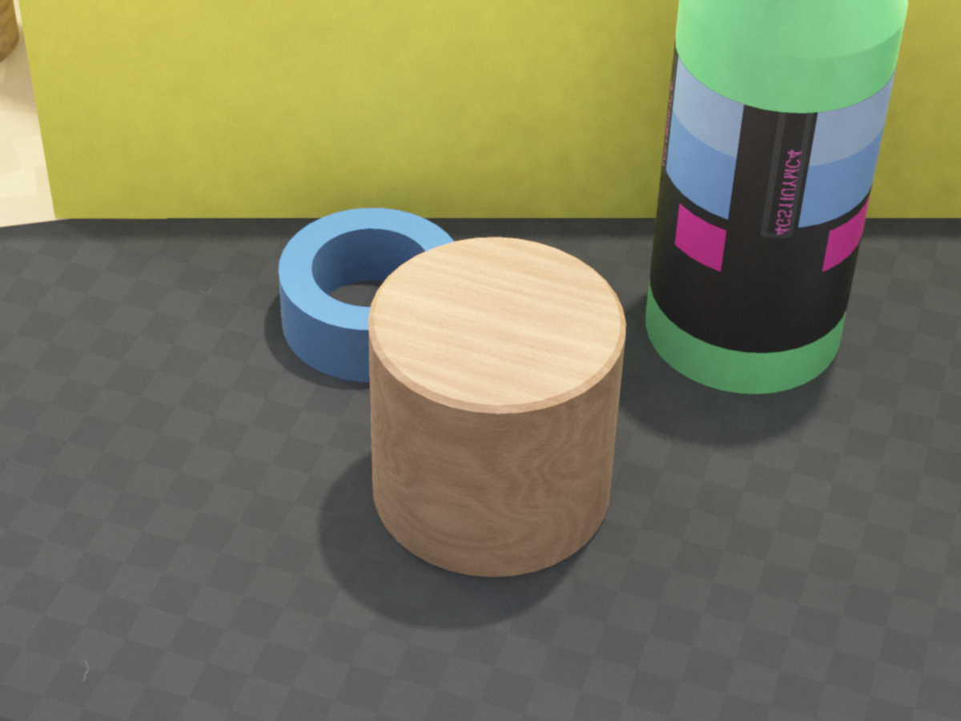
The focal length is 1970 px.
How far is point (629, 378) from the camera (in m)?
0.526
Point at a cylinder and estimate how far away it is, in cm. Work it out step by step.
Pixel: (494, 404)
Endpoints: (496, 237), (496, 576)
Apparent span = 576 - 237 = 339 px
Real span ≈ 8.2 cm
Depth = focal length × real span / apparent span = 1970 × 8.2 / 339 = 47.7 cm
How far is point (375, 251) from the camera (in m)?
0.544
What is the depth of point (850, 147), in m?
0.471
